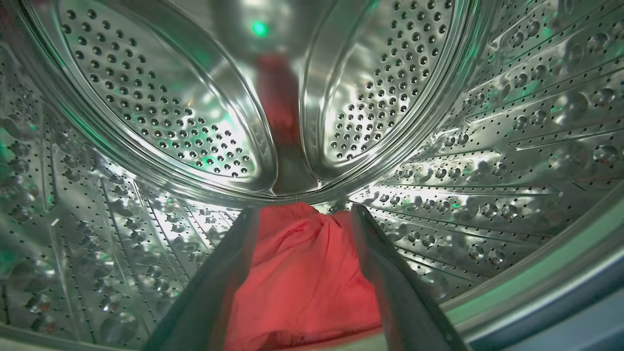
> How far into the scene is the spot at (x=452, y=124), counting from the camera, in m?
0.249 m
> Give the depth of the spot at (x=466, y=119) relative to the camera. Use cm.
23.9 cm
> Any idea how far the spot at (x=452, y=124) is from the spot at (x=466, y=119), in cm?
1.4 cm
